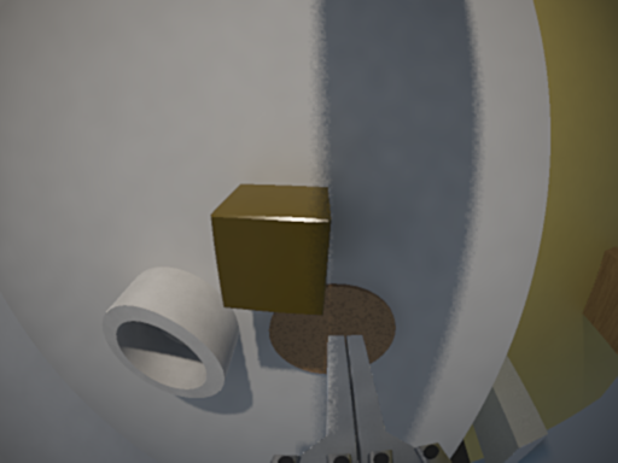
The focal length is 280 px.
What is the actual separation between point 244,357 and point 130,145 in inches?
7.72

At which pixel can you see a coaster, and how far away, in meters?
[338,320], 0.198 meters

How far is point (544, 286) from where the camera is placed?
1217 mm

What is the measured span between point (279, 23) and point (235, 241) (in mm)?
119

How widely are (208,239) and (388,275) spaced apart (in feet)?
0.410

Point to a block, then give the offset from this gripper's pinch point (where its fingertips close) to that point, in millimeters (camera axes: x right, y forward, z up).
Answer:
(273, 247), offset (-31, 8, 41)

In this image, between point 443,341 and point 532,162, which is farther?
point 443,341

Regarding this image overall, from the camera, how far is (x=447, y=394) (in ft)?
0.830

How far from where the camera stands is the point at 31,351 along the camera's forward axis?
0.893ft

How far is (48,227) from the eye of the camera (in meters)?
0.181

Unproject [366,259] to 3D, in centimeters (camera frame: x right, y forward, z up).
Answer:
(3.8, 18.0, -1.9)

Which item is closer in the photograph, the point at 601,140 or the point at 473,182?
the point at 473,182

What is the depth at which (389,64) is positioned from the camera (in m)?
0.129

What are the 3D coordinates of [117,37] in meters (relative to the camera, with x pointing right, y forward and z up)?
(-0.126, 0.119, 0.127)

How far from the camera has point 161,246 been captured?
182 millimetres

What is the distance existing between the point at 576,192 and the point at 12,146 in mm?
1893

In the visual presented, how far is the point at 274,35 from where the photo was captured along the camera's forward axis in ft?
0.408

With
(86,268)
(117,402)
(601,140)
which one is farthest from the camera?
(601,140)

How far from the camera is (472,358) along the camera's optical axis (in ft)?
0.739
